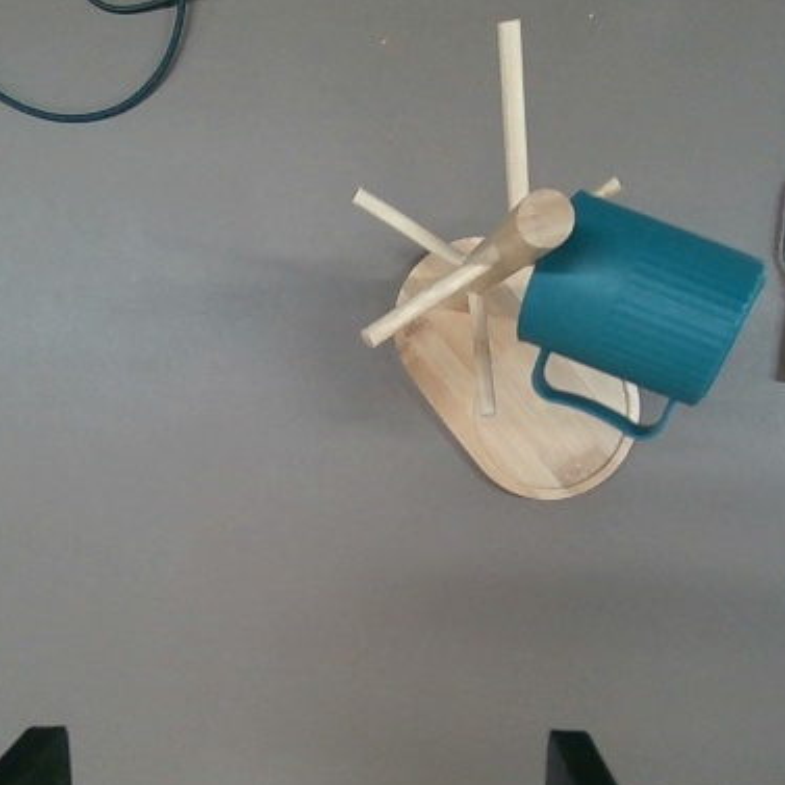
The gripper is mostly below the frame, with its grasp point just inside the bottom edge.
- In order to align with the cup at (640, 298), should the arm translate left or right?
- The answer is right.
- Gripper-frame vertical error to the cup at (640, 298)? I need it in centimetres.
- Move the gripper 12cm up.
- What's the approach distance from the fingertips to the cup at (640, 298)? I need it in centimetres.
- About 21cm along the axis.
